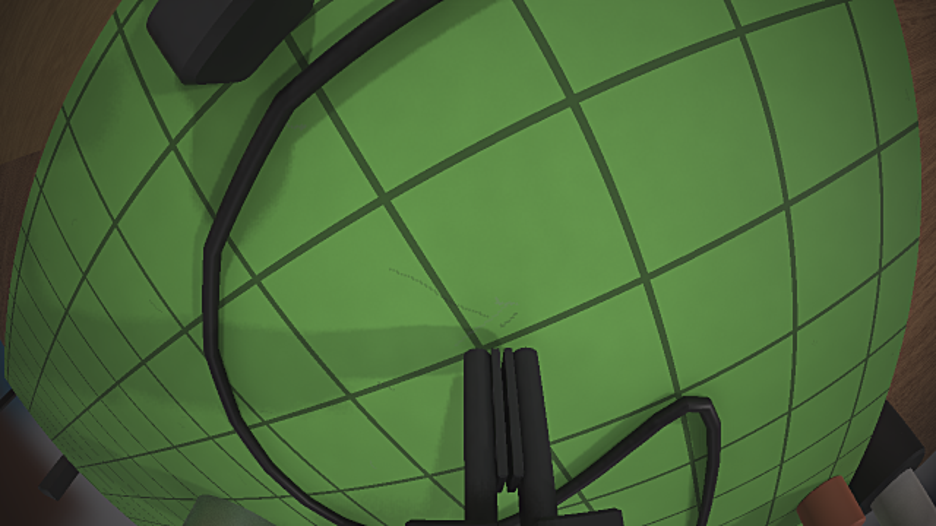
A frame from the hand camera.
Q: Is the charger seen at (221, 35) leftwards compared to the claw?
A: Yes
Q: would 60 mm of forward travel leave the gripper short of the surface at (413, 142)
A: No
Q: What is the depth value of the cylinder seen at (824, 498)? I need it in mm.
A: The cylinder seen at (824, 498) lies at roughly 137 mm from the camera.
Q: Side of the surface at (413, 142) with respect to the end effector: left or right?
A: To center on the surface at (413, 142), the arm must translate left.
